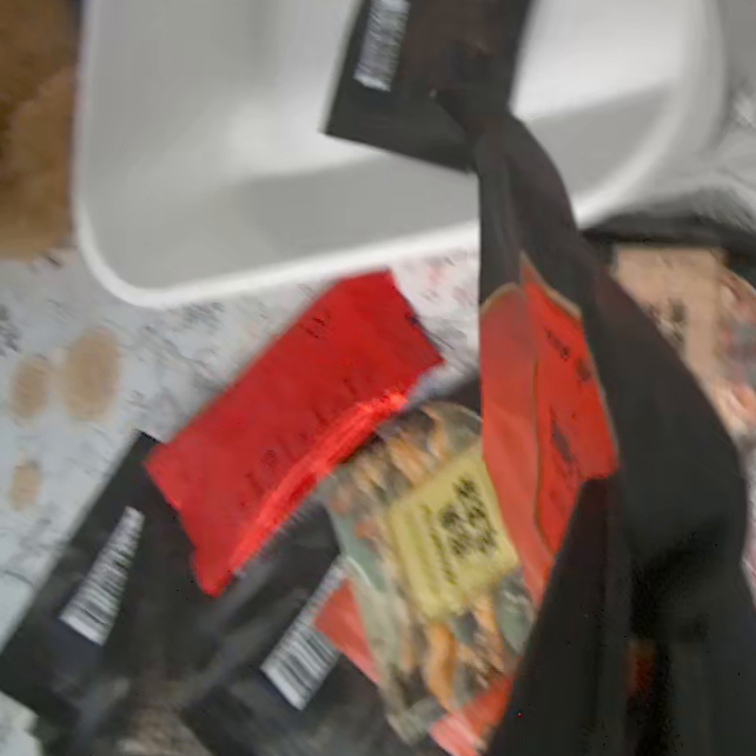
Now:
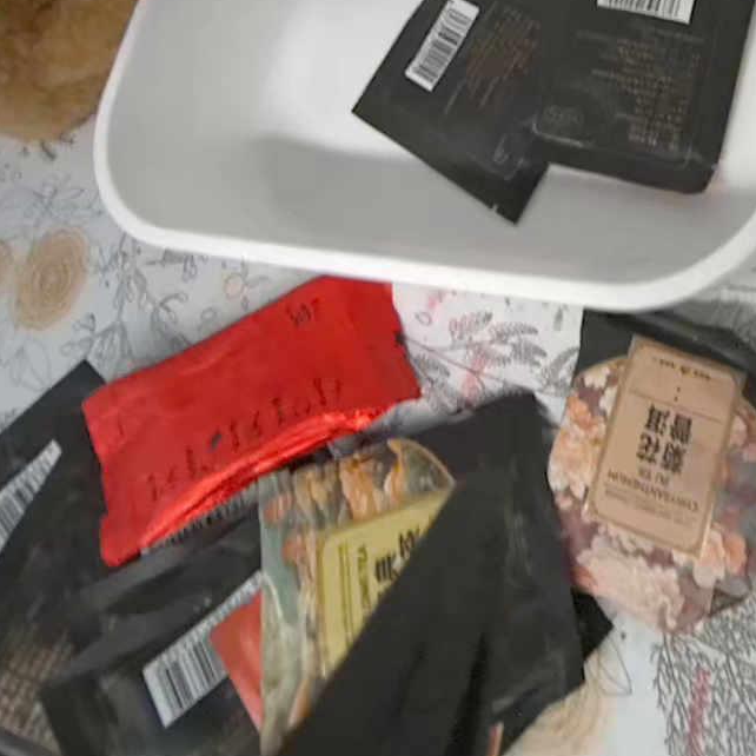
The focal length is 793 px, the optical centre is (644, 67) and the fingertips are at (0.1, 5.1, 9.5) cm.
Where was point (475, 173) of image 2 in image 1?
[446, 147]
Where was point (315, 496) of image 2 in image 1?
[372, 477]
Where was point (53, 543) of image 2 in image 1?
[156, 592]
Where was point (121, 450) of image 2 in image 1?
[192, 495]
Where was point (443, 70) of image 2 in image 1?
[393, 66]
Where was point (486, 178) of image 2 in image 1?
[456, 148]
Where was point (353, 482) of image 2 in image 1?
[403, 454]
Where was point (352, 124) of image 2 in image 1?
[324, 143]
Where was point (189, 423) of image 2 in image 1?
[244, 452]
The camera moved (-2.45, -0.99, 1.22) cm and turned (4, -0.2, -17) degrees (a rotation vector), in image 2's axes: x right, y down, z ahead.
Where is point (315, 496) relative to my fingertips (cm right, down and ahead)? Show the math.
Same point in image 1: (372, 477)
Lens distortion: small, but non-square pixels can throw off triangulation
Depth by eye ≈ 24.7 cm
Right of the camera ≈ -10.3 cm
Down from the camera ≈ 12.5 cm
From the fingertips = (right, down, depth) - fingertips = (-10.3, 12.5, 24.7) - (0.1, 5.1, 9.5) = (-10.4, 7.4, 15.2) cm
Between the fingers? no
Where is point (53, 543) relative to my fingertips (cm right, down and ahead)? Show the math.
Same point in image 1: (156, 592)
Lens distortion: small, but non-square pixels can throw off triangulation
Depth by eye ≈ 25.3 cm
Right of the camera ≈ -18.9 cm
Down from the camera ≈ 14.2 cm
From the fingertips = (right, down, depth) - fingertips = (-18.9, 14.2, 25.3) - (0.1, 5.1, 9.5) = (-19.0, 9.1, 15.8) cm
Between the fingers? no
